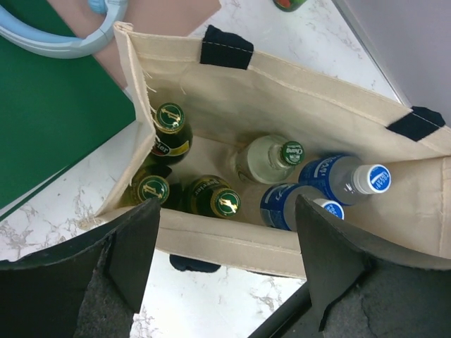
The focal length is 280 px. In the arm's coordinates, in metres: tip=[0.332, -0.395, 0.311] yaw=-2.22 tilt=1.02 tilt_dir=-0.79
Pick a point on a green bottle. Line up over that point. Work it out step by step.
Green bottle: pixel (171, 148)
Where the gripper would land: (194, 204)
Offset right in the picture ≈ -0.026 m
Offset up in the picture ≈ 0.063 m
Picture right, in the arm's axes = (cos(yaw), sin(yaw)) = (cos(-2.22), sin(-2.22)) = (-0.605, -0.797)
Picture up, in the arm's axes = (-sin(yaw), cos(yaw)) = (0.797, -0.605)
Move = offset right × picture right + offset up × picture up = -0.026 × (-0.605, -0.797) + 0.063 × (0.797, -0.605) = (0.066, -0.017) m
Target = tip + move = (0.332, -0.395) + (0.066, -0.017) = (0.398, -0.412) m
Length of the move = √(0.066² + (-0.017)²) = 0.068 m
Lined up to begin with (within 0.02 m)? 0.068 ≥ 0.02, so no
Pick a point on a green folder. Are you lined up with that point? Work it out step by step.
Green folder: pixel (63, 107)
Where the gripper would land: (194, 204)
Offset right in the picture ≈ -0.170 m
Offset up in the picture ≈ 0.132 m
Picture right, in the arm's axes = (cos(yaw), sin(yaw)) = (cos(-2.22), sin(-2.22)) = (-0.605, -0.797)
Picture up, in the arm's axes = (-sin(yaw), cos(yaw)) = (0.797, -0.605)
Move = offset right × picture right + offset up × picture up = -0.170 × (-0.605, -0.797) + 0.132 × (0.797, -0.605) = (0.208, 0.056) m
Target = tip + move = (0.332, -0.395) + (0.208, 0.056) = (0.540, -0.339) m
Length of the move = √(0.208² + 0.056²) = 0.215 m
Lined up (within 0.02 m)? 0.215 ≥ 0.02, so no
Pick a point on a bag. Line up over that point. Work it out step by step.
Bag: pixel (240, 94)
Where the gripper would land: (194, 204)
Offset right in the picture ≈ 0.037 m
Offset up in the picture ≈ 0.106 m
Picture right, in the arm's axes = (cos(yaw), sin(yaw)) = (cos(-2.22), sin(-2.22)) = (-0.605, -0.797)
Picture up, in the arm's axes = (-sin(yaw), cos(yaw)) = (0.797, -0.605)
Move = offset right × picture right + offset up × picture up = 0.037 × (-0.605, -0.797) + 0.106 × (0.797, -0.605) = (0.062, -0.094) m
Target = tip + move = (0.332, -0.395) + (0.062, -0.094) = (0.394, -0.489) m
Length of the move = √(0.062² + (-0.094)²) = 0.113 m
Lined up to begin with (within 0.02 m)? 0.113 ≥ 0.02, so no
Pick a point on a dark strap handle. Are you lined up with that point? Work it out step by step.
Dark strap handle: pixel (224, 49)
Where the gripper would land: (194, 204)
Offset right in the picture ≈ 0.007 m
Offset up in the picture ≈ 0.110 m
Picture right, in the arm's axes = (cos(yaw), sin(yaw)) = (cos(-2.22), sin(-2.22)) = (-0.605, -0.797)
Picture up, in the arm's axes = (-sin(yaw), cos(yaw)) = (0.797, -0.605)
Move = offset right × picture right + offset up × picture up = 0.007 × (-0.605, -0.797) + 0.110 × (0.797, -0.605) = (0.083, -0.072) m
Target = tip + move = (0.332, -0.395) + (0.083, -0.072) = (0.415, -0.467) m
Length of the move = √(0.083² + (-0.072)²) = 0.110 m
Lined up (within 0.02 m)? 0.110 ≥ 0.02, so no
